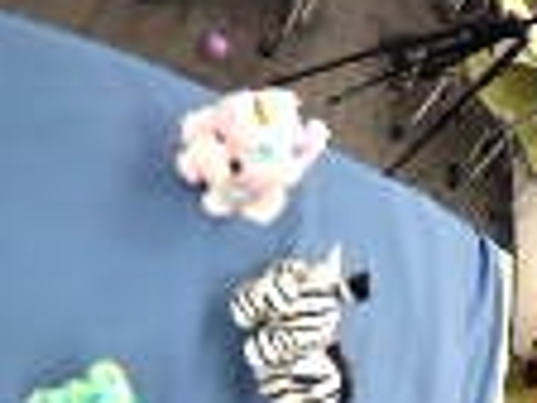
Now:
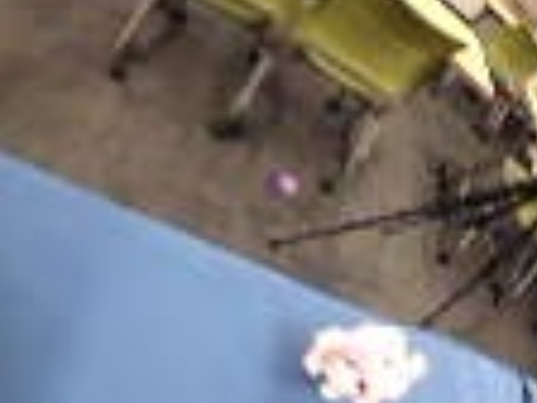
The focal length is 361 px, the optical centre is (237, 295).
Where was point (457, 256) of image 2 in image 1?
[411, 130]
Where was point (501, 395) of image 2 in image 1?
[454, 245]
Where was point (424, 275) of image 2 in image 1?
[374, 149]
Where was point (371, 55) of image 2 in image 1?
out of view
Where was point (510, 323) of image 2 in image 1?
[466, 206]
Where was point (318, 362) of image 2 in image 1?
[193, 154]
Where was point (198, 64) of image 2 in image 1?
out of view
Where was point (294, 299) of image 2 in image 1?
[167, 87]
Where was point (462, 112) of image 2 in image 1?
out of view
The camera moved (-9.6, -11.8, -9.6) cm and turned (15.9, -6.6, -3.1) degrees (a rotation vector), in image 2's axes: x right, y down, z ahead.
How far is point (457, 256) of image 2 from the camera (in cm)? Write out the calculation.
Match in image 1: (411, 130)
Lens distortion: too large to triangulate
Depth ~ 192.2 cm
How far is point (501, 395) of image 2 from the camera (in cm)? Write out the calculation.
Match in image 1: (454, 245)
Lens distortion: too large to triangulate
Depth ~ 62.9 cm
